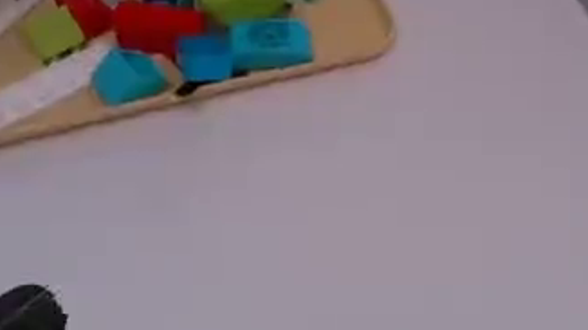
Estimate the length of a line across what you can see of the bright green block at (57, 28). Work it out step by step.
Real span ~ 3.5 cm
Edges: (27, 43), (74, 20)
Span in the image = sqrt((74 - 27)**2 + (43 - 20)**2) = 52 px
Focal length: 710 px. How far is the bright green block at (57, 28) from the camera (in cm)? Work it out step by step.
Distance from the camera = focal length * real span / span in the image = 710 * 3.5 / 52 = 47.8 cm
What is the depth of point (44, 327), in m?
0.090
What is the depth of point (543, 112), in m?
0.518
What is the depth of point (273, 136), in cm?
48.2
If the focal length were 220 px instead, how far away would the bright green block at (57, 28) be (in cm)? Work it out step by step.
Distance from the camera = focal length * real span / span in the image = 220 * 3.5 / 52 = 14.8 cm
